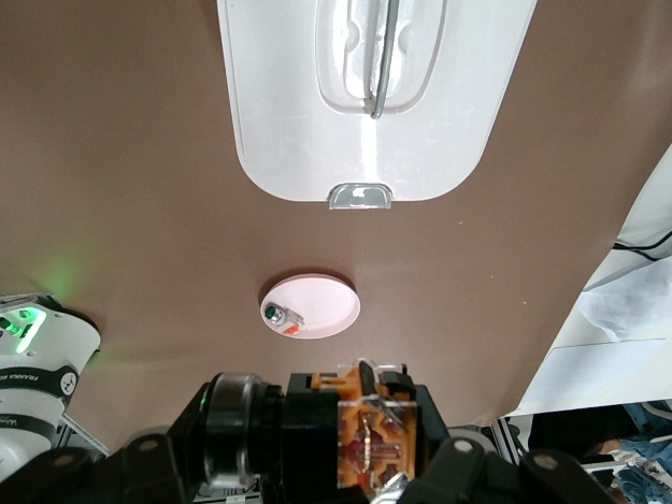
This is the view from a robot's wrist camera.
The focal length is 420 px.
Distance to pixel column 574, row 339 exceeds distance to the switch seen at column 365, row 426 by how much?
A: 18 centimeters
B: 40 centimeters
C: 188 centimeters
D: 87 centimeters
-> D
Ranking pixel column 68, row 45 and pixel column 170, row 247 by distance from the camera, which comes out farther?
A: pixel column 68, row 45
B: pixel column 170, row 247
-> B
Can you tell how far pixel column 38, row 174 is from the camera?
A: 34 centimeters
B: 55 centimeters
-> B
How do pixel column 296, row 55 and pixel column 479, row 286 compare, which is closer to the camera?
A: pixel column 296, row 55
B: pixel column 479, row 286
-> A
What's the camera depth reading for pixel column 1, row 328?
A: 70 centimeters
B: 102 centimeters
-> A
